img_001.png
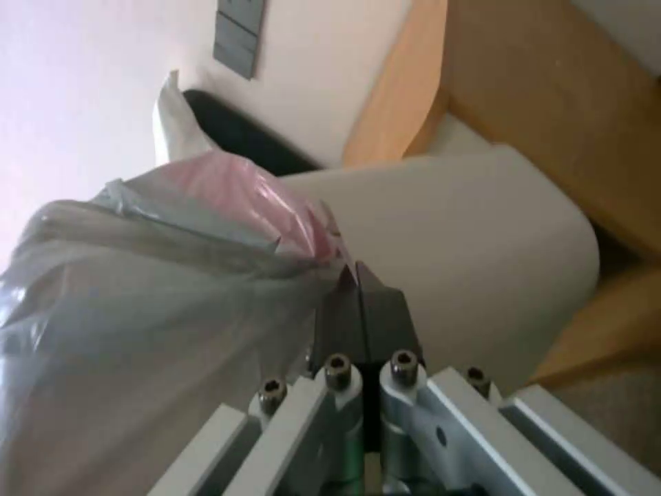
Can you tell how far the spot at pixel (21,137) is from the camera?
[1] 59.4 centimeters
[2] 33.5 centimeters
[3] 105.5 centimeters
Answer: 3
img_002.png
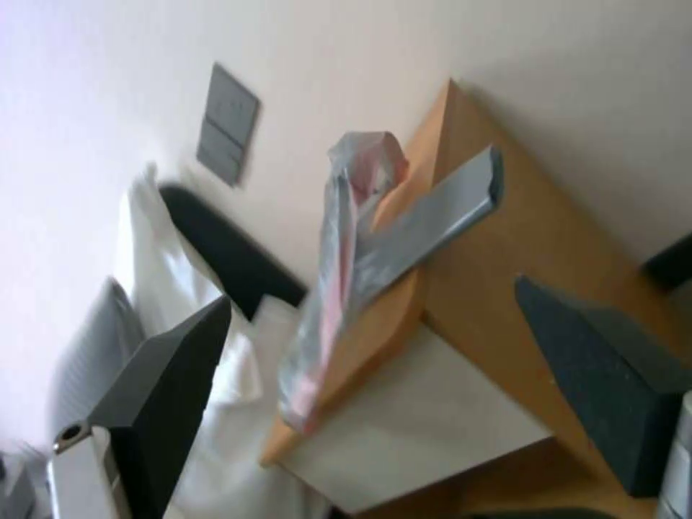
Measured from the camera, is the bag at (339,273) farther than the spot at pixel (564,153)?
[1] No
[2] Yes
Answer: 1
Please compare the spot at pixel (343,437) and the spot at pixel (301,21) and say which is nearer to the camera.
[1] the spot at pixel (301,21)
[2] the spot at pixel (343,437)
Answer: 2
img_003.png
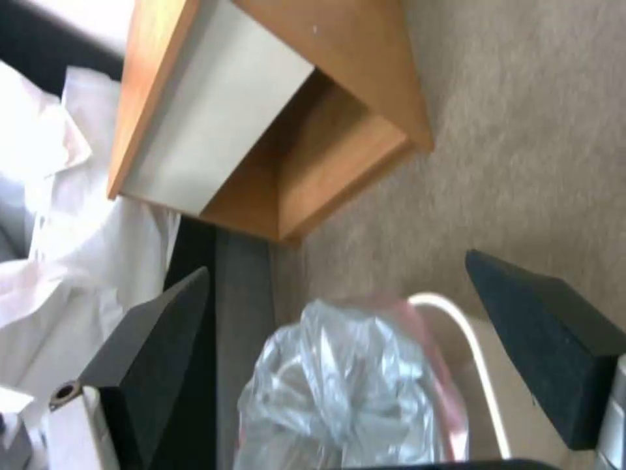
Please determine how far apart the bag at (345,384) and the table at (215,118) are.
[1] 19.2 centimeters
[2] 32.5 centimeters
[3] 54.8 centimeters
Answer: 2
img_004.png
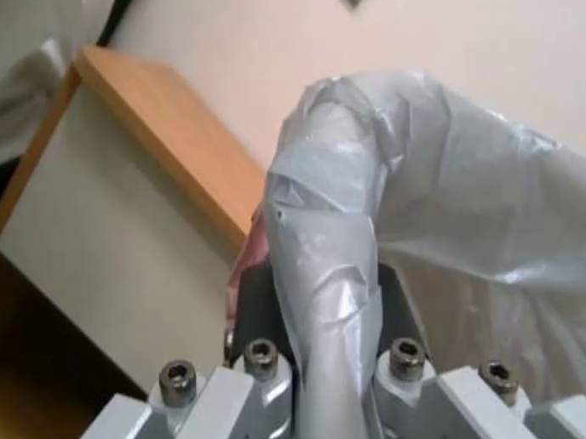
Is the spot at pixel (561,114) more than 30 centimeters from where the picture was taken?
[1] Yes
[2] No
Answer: 1
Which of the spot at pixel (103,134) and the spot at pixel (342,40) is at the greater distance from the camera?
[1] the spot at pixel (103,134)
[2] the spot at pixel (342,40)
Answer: 2
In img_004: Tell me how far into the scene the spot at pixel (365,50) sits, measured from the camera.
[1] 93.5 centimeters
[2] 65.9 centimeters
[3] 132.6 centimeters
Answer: 2
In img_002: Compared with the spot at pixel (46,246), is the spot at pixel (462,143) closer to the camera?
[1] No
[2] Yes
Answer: 2
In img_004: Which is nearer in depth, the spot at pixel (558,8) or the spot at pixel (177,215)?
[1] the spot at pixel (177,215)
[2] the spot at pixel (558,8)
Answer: 1
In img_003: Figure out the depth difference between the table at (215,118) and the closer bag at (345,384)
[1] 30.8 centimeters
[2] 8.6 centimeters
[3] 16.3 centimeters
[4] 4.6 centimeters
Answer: 3
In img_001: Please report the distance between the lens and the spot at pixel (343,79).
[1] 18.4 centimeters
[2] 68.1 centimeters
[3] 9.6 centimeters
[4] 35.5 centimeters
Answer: 2
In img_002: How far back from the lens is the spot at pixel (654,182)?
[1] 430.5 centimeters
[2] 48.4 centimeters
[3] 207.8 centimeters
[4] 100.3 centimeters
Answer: 2
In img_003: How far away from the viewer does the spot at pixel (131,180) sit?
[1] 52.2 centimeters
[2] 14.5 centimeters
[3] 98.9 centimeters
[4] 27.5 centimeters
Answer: 1
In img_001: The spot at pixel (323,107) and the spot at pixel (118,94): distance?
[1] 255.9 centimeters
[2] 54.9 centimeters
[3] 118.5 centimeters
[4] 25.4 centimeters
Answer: 2
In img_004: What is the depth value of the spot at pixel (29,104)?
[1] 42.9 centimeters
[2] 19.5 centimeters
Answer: 1
